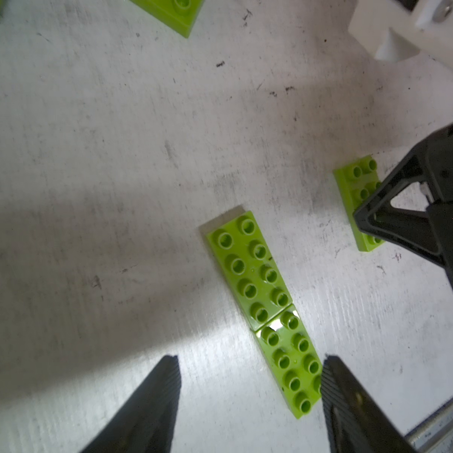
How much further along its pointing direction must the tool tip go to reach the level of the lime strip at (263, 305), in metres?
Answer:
0.055
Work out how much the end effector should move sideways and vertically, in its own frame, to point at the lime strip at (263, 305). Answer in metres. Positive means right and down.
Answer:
[0.007, 0.023]
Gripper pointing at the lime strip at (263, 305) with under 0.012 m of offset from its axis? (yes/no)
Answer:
No.
